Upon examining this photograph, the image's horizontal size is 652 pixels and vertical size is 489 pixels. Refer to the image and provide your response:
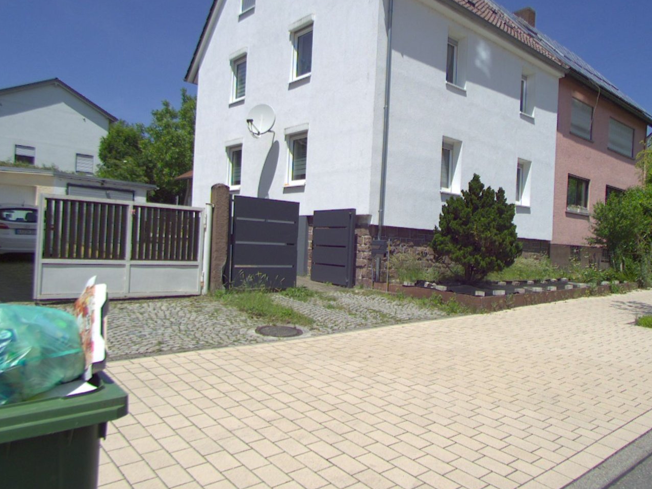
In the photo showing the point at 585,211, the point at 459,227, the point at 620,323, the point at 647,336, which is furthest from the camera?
the point at 585,211

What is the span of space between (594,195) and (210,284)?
16324 millimetres

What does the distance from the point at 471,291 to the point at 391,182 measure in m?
3.06

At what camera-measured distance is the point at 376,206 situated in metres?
11.6

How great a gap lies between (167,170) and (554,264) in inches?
860

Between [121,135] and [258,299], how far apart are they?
35082 millimetres

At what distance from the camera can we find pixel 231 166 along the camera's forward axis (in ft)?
54.9

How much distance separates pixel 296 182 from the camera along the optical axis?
13.8m

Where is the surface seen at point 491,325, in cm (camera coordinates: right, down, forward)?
(265, 124, 802)

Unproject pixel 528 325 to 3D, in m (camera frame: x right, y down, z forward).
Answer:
(3.30, 1.27, 8.19)

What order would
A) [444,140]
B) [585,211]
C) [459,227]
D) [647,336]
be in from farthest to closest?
[585,211]
[444,140]
[459,227]
[647,336]

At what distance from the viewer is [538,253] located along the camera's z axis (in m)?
16.6

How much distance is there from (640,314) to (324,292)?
617 cm

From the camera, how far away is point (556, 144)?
17.0m

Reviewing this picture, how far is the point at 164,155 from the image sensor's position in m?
30.7

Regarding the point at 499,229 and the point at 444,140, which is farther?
the point at 444,140

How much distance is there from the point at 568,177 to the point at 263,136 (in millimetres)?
10993

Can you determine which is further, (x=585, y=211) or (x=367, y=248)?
(x=585, y=211)

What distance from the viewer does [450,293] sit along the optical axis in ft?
32.4

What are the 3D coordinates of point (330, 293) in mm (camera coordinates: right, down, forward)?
(93, 982, 10400)

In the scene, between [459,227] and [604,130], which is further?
[604,130]

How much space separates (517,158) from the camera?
15.4m

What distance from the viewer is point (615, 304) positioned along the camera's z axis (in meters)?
11.0
